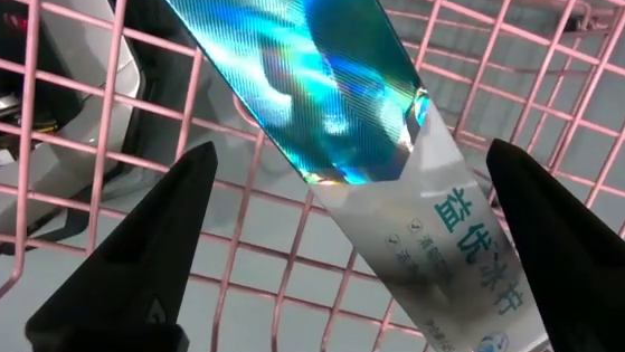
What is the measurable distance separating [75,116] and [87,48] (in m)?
0.096

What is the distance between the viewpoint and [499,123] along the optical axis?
27.96 inches

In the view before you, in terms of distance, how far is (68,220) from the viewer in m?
0.590

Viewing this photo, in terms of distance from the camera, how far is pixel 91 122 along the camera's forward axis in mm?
504

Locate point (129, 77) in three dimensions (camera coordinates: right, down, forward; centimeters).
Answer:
(-24.9, -13.3, 49.4)

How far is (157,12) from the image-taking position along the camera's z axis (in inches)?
23.45

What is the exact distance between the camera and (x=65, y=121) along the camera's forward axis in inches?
20.20

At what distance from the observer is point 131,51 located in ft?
1.587

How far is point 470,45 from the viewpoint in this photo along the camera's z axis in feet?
2.263

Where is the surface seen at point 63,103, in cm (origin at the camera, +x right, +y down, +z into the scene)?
(-34.5, -10.1, 50.5)

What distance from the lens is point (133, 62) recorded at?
486mm

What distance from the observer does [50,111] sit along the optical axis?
512 millimetres

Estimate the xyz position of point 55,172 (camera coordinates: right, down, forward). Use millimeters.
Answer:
(-361, -5, 515)
